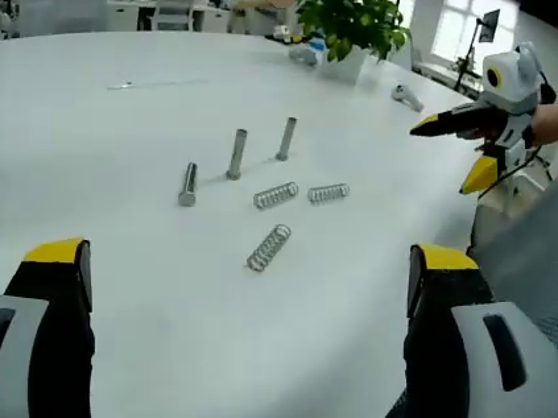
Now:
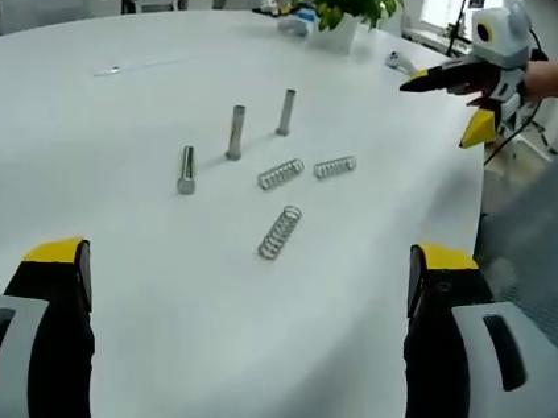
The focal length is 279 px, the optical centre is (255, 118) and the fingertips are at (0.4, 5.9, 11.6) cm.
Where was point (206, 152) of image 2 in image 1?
[208, 170]
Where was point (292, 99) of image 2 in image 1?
[293, 127]
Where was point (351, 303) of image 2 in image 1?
[342, 323]
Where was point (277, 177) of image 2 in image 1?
[272, 198]
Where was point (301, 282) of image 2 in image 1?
[286, 295]
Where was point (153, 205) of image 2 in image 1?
[153, 213]
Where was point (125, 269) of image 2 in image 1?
[124, 268]
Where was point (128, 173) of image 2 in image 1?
[133, 182]
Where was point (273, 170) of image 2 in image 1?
[269, 191]
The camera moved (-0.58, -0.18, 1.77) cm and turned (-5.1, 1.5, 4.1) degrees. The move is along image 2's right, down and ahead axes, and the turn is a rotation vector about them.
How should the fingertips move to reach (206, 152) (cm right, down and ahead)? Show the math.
Same point in image 1: (208, 170)
Lens distortion: small
With the camera's turn undone = (208, 170) rotated by (5.1, -1.5, -4.1) degrees = (204, 148)
Disparity in y = 148 - 152 = -4 px, too small to triangulate
Depth by eye ~ 29.3 cm
Right of the camera = (x - centre x) * depth / focal length = (206 - 255) * 29.3 / 279 = -5.1 cm
Down from the camera = (y - centre y) * depth / focal length = (152 - 118) * 29.3 / 279 = 3.6 cm
Offset = (right, down, depth) - fingertips = (-5.1, 3.6, 29.3) - (0.4, 5.9, 11.6) = (-5.5, -2.3, 17.7) cm
Would closing now pinch that exact spot? no
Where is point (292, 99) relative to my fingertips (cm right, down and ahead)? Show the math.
Same point in image 1: (293, 127)
Lens distortion: small
With the camera's turn undone = (293, 127) rotated by (5.1, -1.5, -4.1) degrees = (285, 100)
Disparity in x = 285 - 292 = -7 px, too small to triangulate
Depth by eye ~ 32.4 cm
Right of the camera = (x - centre x) * depth / focal length = (292 - 255) * 32.4 / 279 = 4.3 cm
Down from the camera = (y - centre y) * depth / focal length = (99 - 118) * 32.4 / 279 = -2.2 cm
Offset = (right, down, depth) - fingertips = (4.3, -2.2, 32.4) - (0.4, 5.9, 11.6) = (3.9, -8.1, 20.8) cm
Would closing now pinch that exact spot? no
